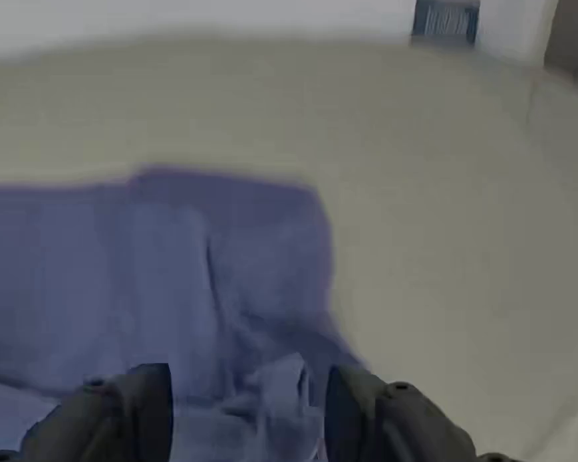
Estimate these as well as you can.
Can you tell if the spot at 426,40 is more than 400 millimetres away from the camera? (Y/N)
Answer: Y
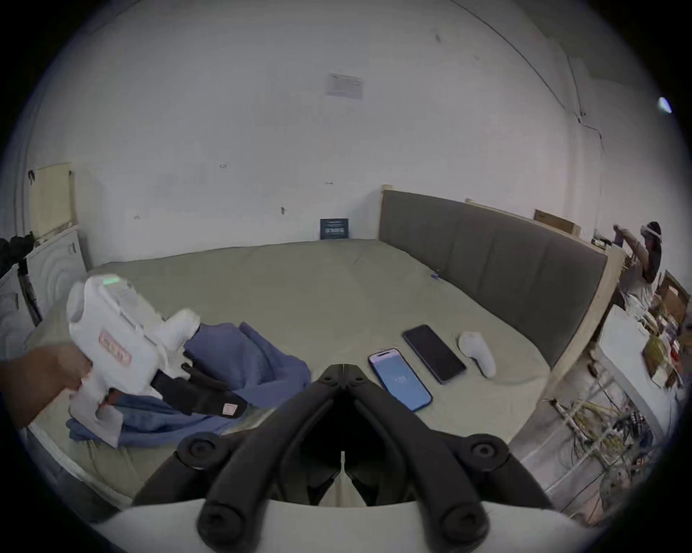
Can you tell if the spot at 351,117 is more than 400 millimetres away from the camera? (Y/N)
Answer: Y
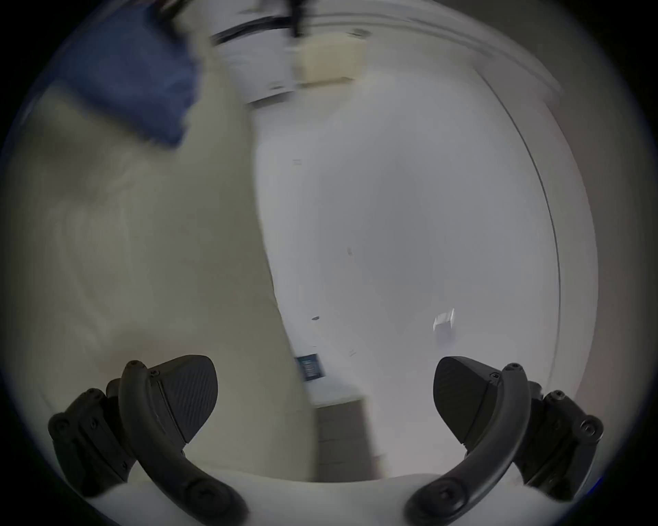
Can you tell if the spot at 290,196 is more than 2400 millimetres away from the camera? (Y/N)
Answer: N
